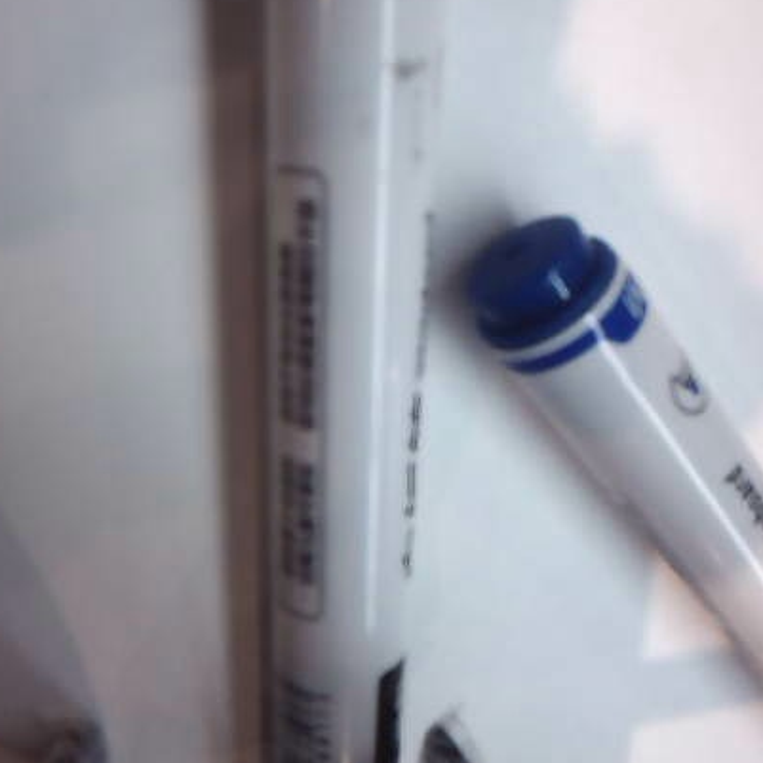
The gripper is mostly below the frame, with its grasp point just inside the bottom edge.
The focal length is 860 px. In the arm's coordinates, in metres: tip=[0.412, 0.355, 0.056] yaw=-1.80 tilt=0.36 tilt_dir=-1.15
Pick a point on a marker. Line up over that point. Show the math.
Marker: pixel (352, 21)
Spot straight below the gripper: (268, 731)
Gap right in the picture: about 0.007 m
Gap up in the picture: about 0.071 m
Picture right, in the arm's axes = (cos(yaw), sin(yaw)) = (cos(-1.80), sin(-1.80)) = (-0.227, -0.974)
Picture up, in the arm's axes = (-sin(yaw), cos(yaw)) = (0.974, -0.227)
Move = gap right * picture right + gap up * picture up = 0.007 * (-0.227, -0.974) + 0.071 * (0.974, -0.227) = (0.068, -0.023) m
Target = tip + move = (0.412, 0.355) + (0.068, -0.023) = (0.480, 0.332) m
Distance to move = sqrt(0.068^2 + (-0.023)^2) = 0.072 m
Lined up already (within 0.02 m)? 0.072 >= 0.02, so no
